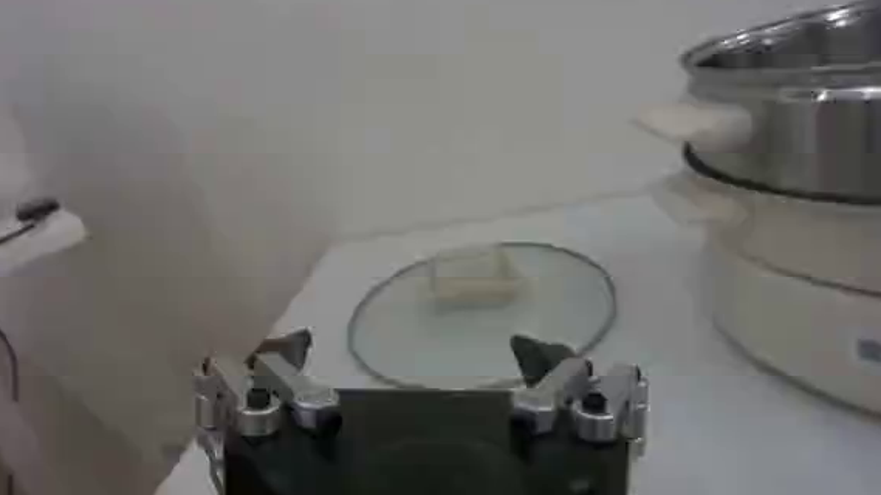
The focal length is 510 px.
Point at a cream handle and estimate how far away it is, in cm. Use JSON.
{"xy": [708, 124], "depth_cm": 30.8}
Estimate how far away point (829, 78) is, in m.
0.261
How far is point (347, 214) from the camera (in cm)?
84.3
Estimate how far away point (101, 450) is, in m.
1.296
